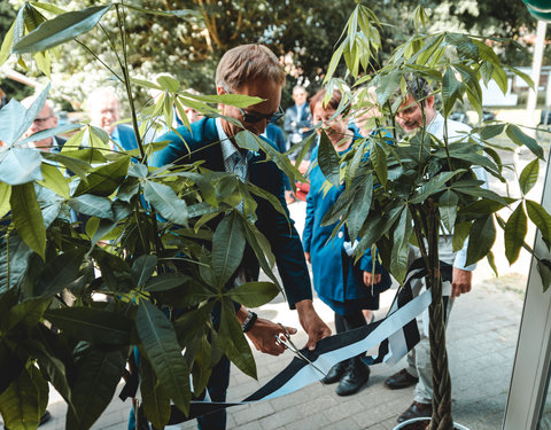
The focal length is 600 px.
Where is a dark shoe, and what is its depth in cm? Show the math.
Position in the image: (354, 377)
Opposite edges: (341, 395), (363, 362)
Size in the image = √((363 − 341)² + (395 − 362)²) = 40 px
Actual size ≈ 19.7 cm
Distance from the camera = focal length × actual size ÷ size in the image = 600 × 19.7 ÷ 40 = 295.5 cm
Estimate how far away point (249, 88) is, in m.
1.93
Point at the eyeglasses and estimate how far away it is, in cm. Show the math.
Position in the image: (256, 115)
Opposite edges: (222, 86), (277, 119)
Size in the image = √((277 − 222)² + (119 − 86)²) = 64 px
Actual size ≈ 20.7 cm
Distance from the camera = focal length × actual size ÷ size in the image = 600 × 20.7 ÷ 64 = 194.1 cm
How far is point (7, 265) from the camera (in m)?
1.23
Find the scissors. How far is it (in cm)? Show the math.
Position in the image: (293, 348)
Opposite edges: (278, 323), (324, 376)
Size in the image = √((324 − 278)² + (376 − 323)²) = 70 px
Actual size ≈ 22.1 cm
Distance from the camera = focal length × actual size ÷ size in the image = 600 × 22.1 ÷ 70 = 189.4 cm
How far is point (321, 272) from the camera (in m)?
2.95
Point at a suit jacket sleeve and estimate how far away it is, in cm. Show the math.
Position in the image: (281, 235)
Opposite edges: (261, 162), (300, 301)
Size in the image = √((300 − 261)² + (301 − 162)²) = 144 px
Actual size ≈ 53.5 cm
Distance from the camera = focal length × actual size ÷ size in the image = 600 × 53.5 ÷ 144 = 222.9 cm
